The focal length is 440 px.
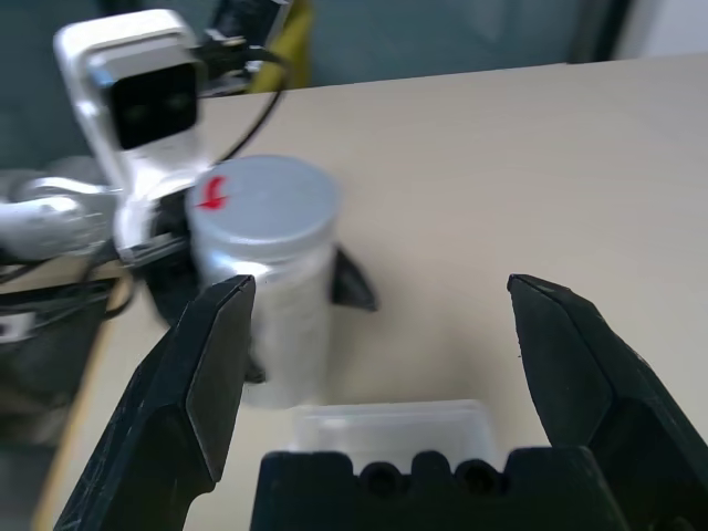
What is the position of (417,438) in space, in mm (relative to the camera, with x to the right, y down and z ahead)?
(38, 96, 239)

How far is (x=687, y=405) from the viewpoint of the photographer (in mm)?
252

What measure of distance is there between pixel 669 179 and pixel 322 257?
0.435 meters

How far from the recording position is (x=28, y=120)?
94.2 cm

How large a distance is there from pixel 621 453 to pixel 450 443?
0.171m

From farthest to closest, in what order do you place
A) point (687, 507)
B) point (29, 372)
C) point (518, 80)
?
point (29, 372)
point (518, 80)
point (687, 507)

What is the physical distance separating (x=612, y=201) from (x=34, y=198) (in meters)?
0.455

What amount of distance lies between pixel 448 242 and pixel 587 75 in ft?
1.540

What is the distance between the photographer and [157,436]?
0.073 meters

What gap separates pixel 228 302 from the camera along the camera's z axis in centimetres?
10.3

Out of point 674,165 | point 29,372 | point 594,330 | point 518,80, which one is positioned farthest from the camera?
point 29,372

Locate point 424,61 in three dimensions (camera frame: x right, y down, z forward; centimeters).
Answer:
(18.3, -48.7, 104.3)

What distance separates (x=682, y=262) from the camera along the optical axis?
0.340m

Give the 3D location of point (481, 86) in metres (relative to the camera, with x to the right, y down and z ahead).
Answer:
(0.196, -0.260, 0.636)

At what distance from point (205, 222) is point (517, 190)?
1.190ft

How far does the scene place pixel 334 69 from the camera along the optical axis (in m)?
0.979

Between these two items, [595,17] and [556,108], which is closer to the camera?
[556,108]

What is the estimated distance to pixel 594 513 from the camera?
54 mm

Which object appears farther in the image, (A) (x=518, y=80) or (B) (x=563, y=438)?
(A) (x=518, y=80)

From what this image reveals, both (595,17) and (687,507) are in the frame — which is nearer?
(687,507)

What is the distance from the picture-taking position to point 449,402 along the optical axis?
10.16 inches

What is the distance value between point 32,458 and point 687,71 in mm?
953

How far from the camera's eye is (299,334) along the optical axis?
17.6 cm
